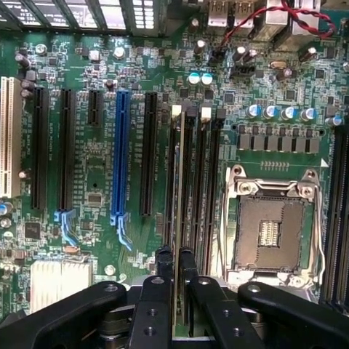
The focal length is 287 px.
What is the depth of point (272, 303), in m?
0.094
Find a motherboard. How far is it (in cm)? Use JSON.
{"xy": [93, 182], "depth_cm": 21.9}
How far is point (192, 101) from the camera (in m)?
0.213
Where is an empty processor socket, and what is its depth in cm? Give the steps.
Position in the image: (271, 230)
Edge pixels: (267, 271), (272, 197)
Size in pixels = √((272 − 267)² + (271 − 197)²) = 74 px
Actual size ≈ 5.7 cm
Distance from the camera = focal length × actual size ÷ size in pixels = 287 × 5.7 ÷ 74 = 22.1 cm
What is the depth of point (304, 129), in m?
0.213
